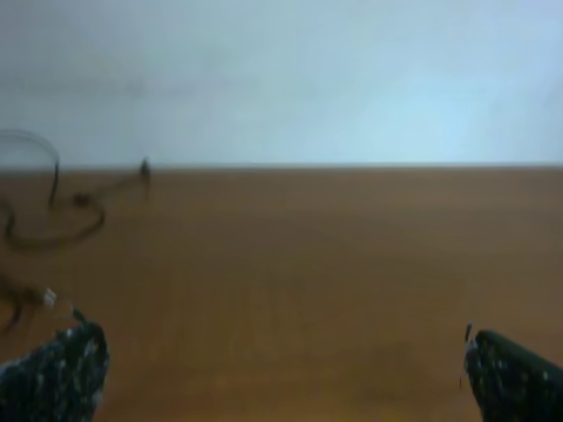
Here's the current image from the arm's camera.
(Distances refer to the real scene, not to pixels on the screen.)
the point at column 76, row 236–the point at column 11, row 47 distance	29.9 centimetres
the point at column 360, row 154 distance from viewpoint	63.0 centimetres
depth to the point at column 63, row 366	7.8 centimetres
the point at column 11, row 47 depth estimate	53.2 centimetres
the point at column 504, row 26 depth (from camera)	54.3 centimetres
measured depth of the point at column 76, row 236	44.6 centimetres
spatial distance the point at column 273, row 73 to the point at column 504, row 26	34.7 centimetres
range to the point at column 361, row 26	53.7 centimetres
